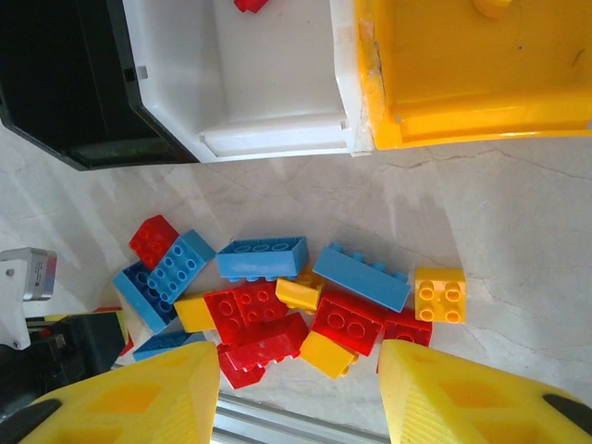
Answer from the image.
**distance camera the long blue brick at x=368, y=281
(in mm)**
Depth: 241mm.

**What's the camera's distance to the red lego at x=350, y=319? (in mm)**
265mm from the camera.

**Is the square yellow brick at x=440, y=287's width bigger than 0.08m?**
No

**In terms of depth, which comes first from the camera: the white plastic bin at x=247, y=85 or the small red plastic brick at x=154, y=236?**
It looks like the white plastic bin is nearer.

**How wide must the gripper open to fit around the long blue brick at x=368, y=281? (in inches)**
About 0.8in.

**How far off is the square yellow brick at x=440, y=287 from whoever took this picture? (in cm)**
Maybe 23.7cm.

